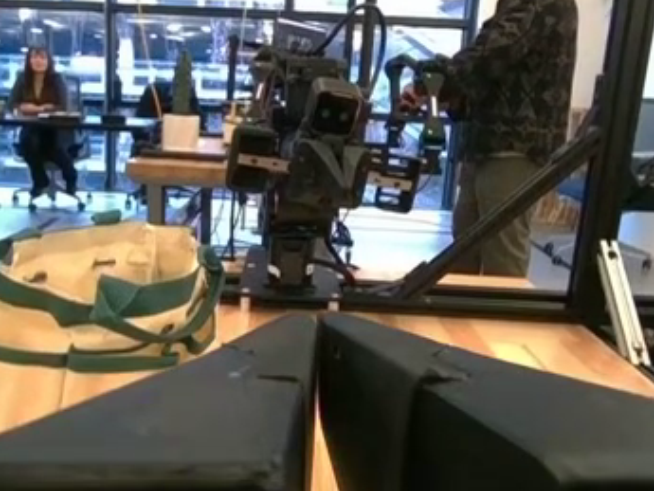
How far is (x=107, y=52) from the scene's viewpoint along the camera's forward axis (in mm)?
4223

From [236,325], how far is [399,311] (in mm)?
205

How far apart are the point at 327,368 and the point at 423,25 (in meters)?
4.837

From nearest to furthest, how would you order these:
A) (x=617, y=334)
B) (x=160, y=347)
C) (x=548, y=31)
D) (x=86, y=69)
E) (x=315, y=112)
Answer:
(x=160, y=347)
(x=315, y=112)
(x=617, y=334)
(x=548, y=31)
(x=86, y=69)

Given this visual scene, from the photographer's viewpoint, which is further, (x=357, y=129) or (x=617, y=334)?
(x=617, y=334)

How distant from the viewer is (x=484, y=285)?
85.0cm

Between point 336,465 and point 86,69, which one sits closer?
point 336,465

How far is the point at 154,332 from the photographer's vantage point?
1.222 ft

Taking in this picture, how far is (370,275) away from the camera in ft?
2.740

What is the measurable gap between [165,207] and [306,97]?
1548 mm

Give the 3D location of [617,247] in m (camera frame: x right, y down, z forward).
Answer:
(0.335, 0.002, 0.753)

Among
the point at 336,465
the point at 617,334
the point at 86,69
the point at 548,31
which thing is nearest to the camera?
the point at 336,465

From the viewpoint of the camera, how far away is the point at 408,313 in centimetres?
76.4

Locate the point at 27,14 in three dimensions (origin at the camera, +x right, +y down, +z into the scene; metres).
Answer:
(-2.146, -1.661, 4.157)

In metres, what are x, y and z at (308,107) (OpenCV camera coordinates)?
(-0.020, -0.133, 0.593)

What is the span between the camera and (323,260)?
0.779 metres

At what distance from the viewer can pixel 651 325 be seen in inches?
30.92

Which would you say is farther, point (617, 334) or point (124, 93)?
point (124, 93)

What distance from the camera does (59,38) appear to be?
4172 millimetres

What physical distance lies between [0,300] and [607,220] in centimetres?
65.7

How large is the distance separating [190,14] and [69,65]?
943 millimetres

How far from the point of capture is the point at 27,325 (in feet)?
1.168

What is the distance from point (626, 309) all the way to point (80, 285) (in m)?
0.577
